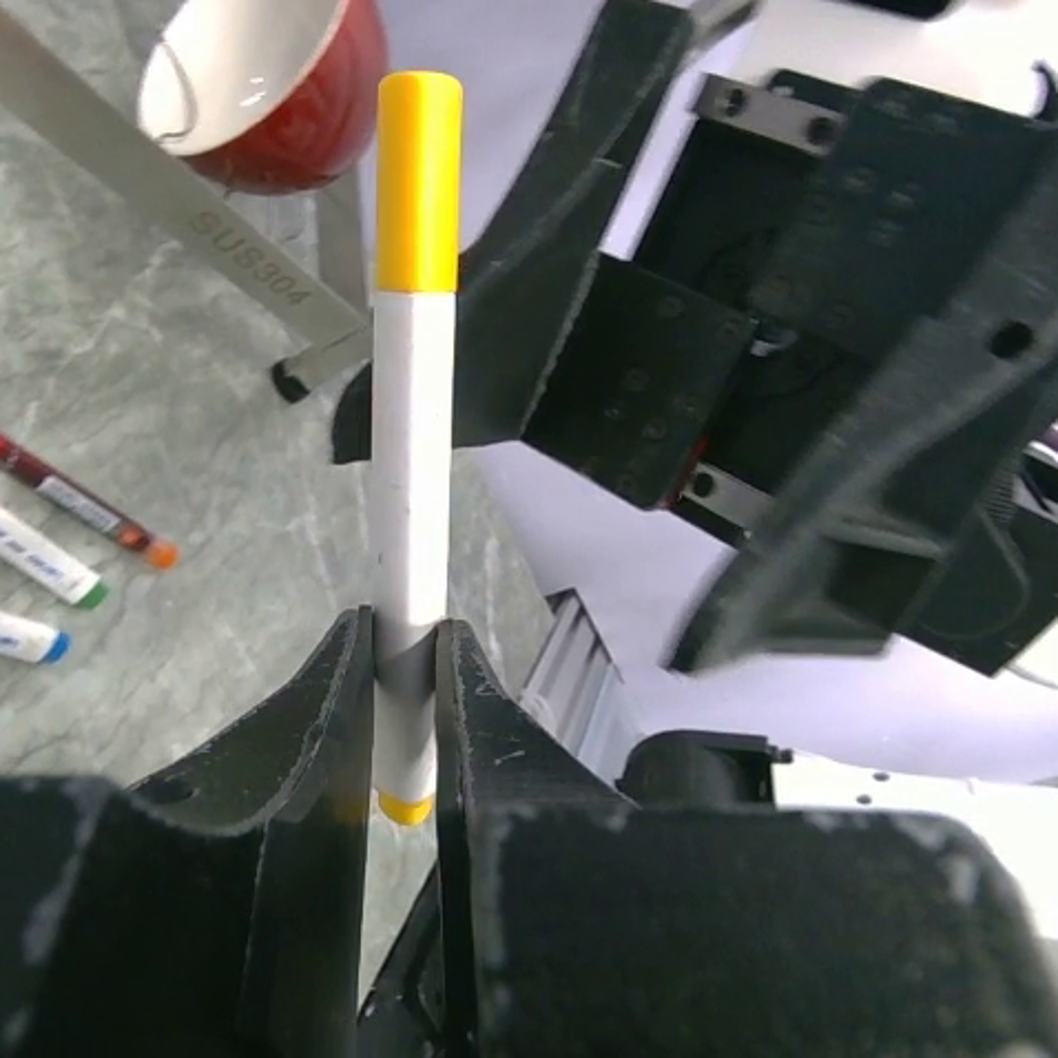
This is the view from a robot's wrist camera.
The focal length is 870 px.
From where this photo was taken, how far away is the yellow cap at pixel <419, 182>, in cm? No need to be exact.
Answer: 12 centimeters
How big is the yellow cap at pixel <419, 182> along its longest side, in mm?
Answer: 30 millimeters
